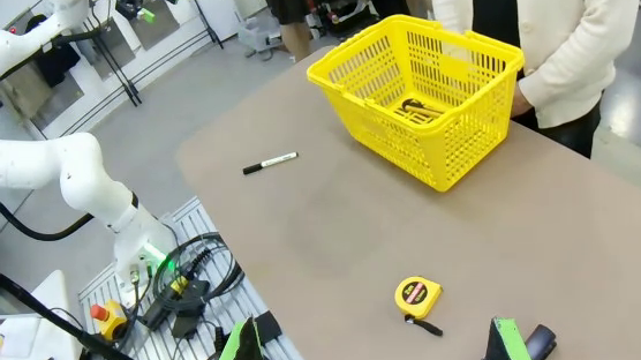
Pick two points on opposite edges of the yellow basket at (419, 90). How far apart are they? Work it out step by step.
Physical size ≈ 27.4 cm
Opposite edges: (377, 152), (450, 33)
Size in pixels = √((450 − 377)² + (152 − 33)²) = 140 px
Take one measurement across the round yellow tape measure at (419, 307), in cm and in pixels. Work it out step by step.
Physical size ≈ 7.2 cm
Opposite edges: (419, 277), (419, 324)
Size in pixels = 324 − 277 = 47 px
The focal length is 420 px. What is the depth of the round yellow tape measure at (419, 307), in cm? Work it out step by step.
Distance from the camera = focal length × physical size ÷ size in pixels = 420 × 7.2 ÷ 47 = 64.3 cm
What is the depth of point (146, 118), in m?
3.428
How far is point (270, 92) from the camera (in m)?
1.165
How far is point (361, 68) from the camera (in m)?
0.854
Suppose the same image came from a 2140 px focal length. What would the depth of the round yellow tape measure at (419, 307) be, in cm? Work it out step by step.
Distance from the camera = focal length × physical size ÷ size in pixels = 2140 × 7.2 ÷ 47 = 327.8 cm
